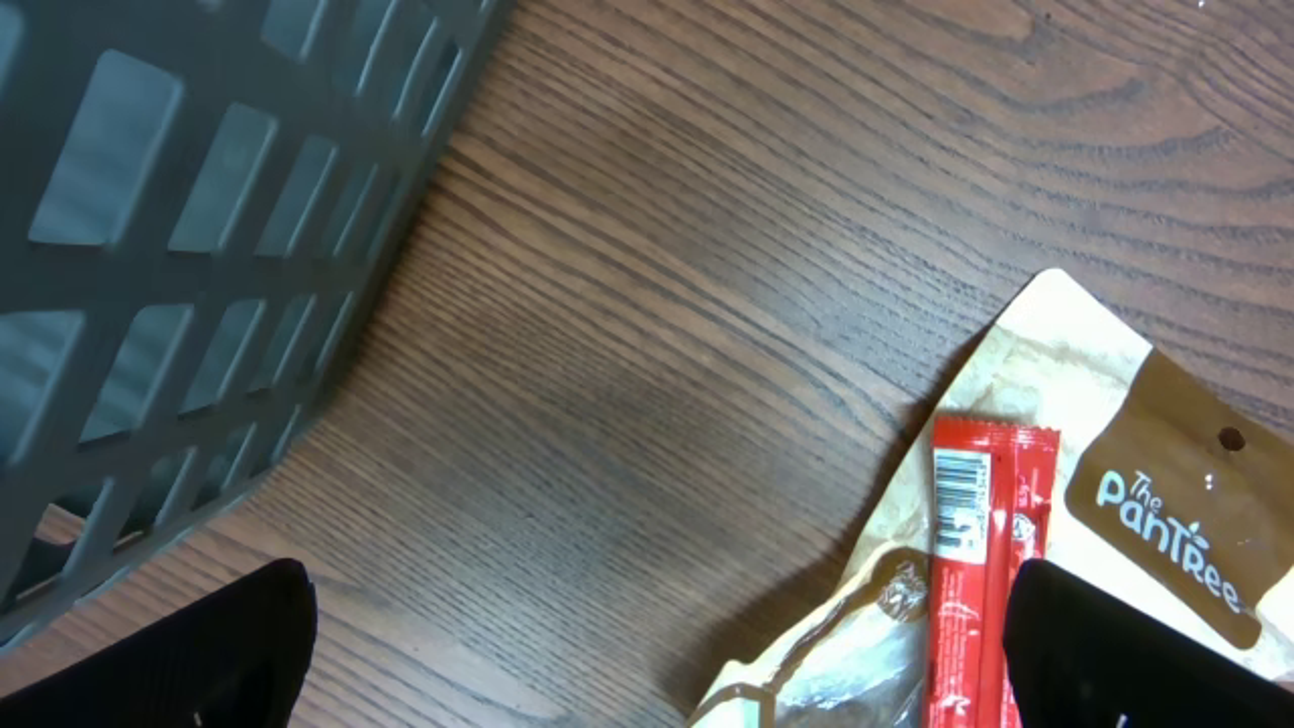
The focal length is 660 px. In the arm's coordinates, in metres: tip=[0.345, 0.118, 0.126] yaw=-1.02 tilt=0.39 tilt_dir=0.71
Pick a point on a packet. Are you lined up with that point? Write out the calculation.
Packet: pixel (1169, 526)
Where the gripper would land: (673, 437)
Offset right in the image ≈ 0.151 m
Offset up in the image ≈ -0.020 m
Image right, in the arm's axes = (cos(yaw), sin(yaw)) = (cos(-1.02), sin(-1.02)) = (0.523, -0.852)
Image up, in the arm's axes = (-sin(yaw), cos(yaw)) = (0.852, 0.523)
Move = offset right × image right + offset up × image up = 0.151 × (0.523, -0.852) + (-0.020) × (0.852, 0.523) = (0.062, -0.139) m
Target = tip + move = (0.345, 0.118) + (0.062, -0.139) = (0.407, -0.021) m
Distance to move = √(0.062² + (-0.139)²) = 0.152 m
Lined up (within 0.02 m)? 0.152 ≥ 0.02, so no
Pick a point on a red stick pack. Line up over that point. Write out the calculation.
Red stick pack: pixel (995, 458)
Where the gripper would land: (673, 437)
Offset right in the image ≈ 0.096 m
Offset up in the image ≈ 0.001 m
Image right, in the arm's axes = (cos(yaw), sin(yaw)) = (cos(-1.02), sin(-1.02)) = (0.523, -0.852)
Image up, in the arm's axes = (-sin(yaw), cos(yaw)) = (0.852, 0.523)
Move = offset right × image right + offset up × image up = 0.096 × (0.523, -0.852) + 0.001 × (0.852, 0.523) = (0.051, -0.081) m
Target = tip + move = (0.345, 0.118) + (0.051, -0.081) = (0.396, 0.037) m
Distance to move = √(0.051² + (-0.081)²) = 0.096 m
Lined up already (within 0.02 m)? 0.096 ≥ 0.02, so no
